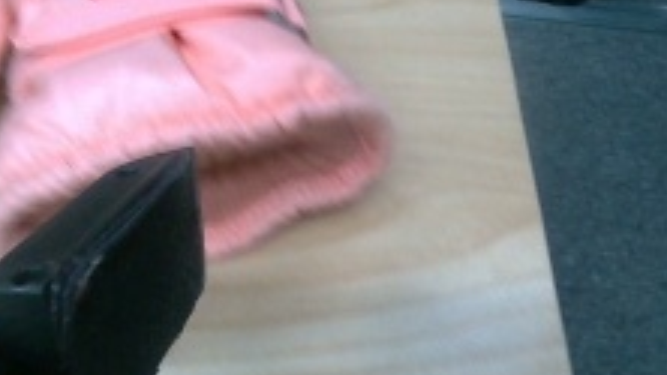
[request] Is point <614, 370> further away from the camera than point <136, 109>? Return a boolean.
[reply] True
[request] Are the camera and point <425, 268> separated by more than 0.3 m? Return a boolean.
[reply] False
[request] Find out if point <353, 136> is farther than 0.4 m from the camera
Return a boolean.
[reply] False
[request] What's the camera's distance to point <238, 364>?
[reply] About 0.168 m
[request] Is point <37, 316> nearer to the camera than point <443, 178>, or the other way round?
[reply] Point <37, 316>
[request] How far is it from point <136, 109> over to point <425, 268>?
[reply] About 0.089 m
